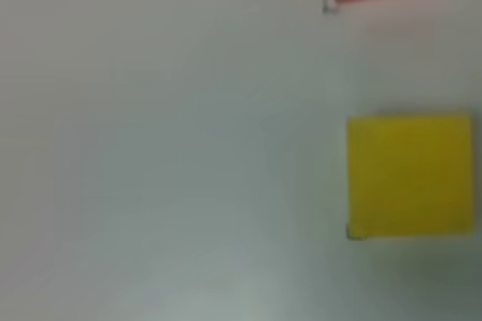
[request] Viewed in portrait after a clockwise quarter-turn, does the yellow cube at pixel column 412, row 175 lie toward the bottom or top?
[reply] Bottom
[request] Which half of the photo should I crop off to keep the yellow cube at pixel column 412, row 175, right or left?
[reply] Left
